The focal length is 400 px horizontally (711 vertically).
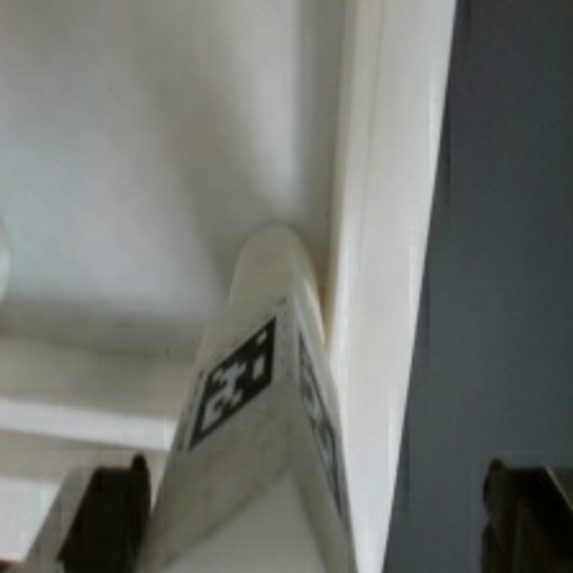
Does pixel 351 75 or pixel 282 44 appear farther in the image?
pixel 282 44

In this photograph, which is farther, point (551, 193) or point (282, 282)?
point (551, 193)

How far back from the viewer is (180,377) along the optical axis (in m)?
0.159

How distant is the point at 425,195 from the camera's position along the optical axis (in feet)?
0.410

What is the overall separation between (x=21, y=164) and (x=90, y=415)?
5.8cm

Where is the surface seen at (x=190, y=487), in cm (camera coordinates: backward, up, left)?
(-7.9, -2.3, 2.0)

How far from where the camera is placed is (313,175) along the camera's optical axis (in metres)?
0.151

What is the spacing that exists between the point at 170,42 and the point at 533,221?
142 millimetres

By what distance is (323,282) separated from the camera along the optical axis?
0.510 ft

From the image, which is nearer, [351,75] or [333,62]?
[351,75]

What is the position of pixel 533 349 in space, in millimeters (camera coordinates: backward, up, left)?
(-170, -16, -101)

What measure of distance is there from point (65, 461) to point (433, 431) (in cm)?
14.6

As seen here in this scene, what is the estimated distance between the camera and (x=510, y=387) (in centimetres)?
17.3

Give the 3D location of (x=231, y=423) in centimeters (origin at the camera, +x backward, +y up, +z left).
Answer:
(-8.5, -1.7, 1.2)

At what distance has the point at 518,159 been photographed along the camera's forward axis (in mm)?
154

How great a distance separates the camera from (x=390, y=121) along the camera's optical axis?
4.74 inches

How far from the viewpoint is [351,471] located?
0.476 feet

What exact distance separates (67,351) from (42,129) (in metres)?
0.049

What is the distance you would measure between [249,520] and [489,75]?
0.130 metres

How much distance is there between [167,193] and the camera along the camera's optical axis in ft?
0.495

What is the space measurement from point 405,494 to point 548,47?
0.115 meters
